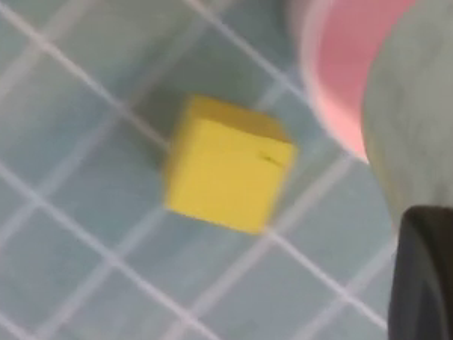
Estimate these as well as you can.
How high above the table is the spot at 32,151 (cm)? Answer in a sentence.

Its height is 0.0cm.

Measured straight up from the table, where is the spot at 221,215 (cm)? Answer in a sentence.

Its height is 3.6cm.

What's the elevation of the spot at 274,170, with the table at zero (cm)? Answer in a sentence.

It's 3.6cm up.

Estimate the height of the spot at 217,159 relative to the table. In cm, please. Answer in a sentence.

It's 3.7cm up.

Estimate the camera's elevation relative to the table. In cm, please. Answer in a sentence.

It's 33.9cm up.

